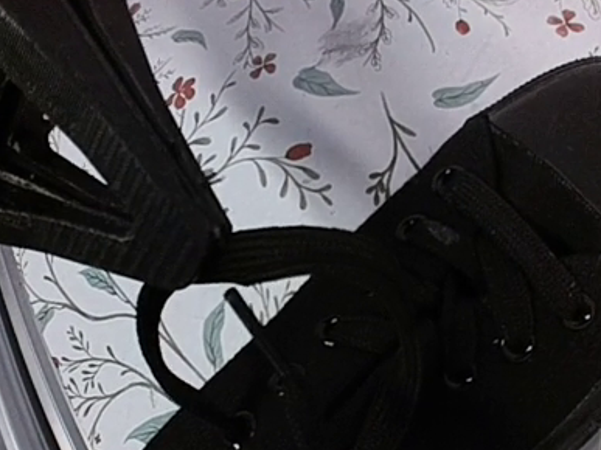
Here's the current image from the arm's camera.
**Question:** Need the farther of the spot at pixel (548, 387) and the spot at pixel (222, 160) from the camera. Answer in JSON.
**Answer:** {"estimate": "spot at pixel (222, 160)"}

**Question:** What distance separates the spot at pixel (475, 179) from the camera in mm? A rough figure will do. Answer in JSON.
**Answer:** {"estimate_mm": 127}

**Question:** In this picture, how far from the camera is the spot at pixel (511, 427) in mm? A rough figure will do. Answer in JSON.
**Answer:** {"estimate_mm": 115}

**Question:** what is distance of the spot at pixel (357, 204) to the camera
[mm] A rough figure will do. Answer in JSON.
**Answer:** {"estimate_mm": 192}

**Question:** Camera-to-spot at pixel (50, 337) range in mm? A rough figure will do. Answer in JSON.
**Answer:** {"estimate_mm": 239}

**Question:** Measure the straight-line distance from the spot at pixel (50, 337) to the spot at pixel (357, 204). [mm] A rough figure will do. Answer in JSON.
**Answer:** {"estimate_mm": 164}

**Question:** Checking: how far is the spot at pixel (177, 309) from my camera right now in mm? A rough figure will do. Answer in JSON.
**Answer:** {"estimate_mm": 210}

